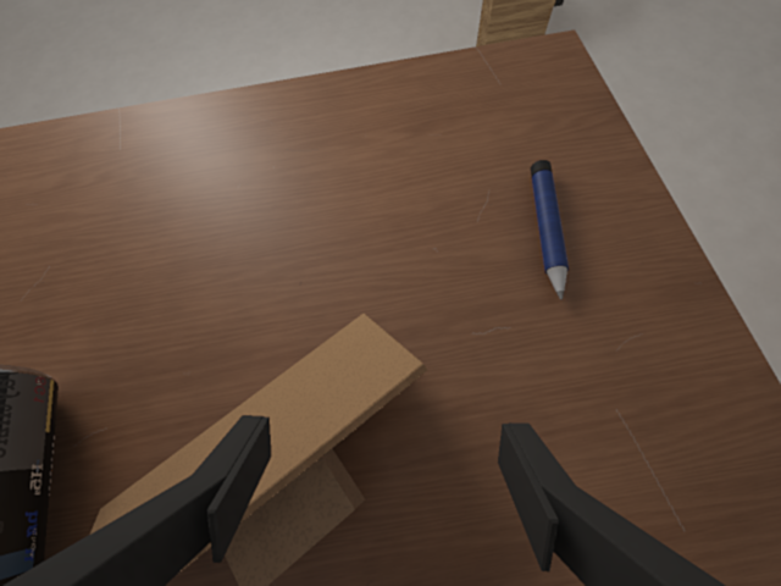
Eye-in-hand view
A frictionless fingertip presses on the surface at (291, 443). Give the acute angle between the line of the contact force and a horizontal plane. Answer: 45°
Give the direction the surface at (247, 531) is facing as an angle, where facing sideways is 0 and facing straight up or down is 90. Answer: 90°
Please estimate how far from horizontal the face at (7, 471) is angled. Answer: 79°
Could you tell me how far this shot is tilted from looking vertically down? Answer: 23°
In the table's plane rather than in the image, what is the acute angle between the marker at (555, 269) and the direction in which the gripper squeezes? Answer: 89°
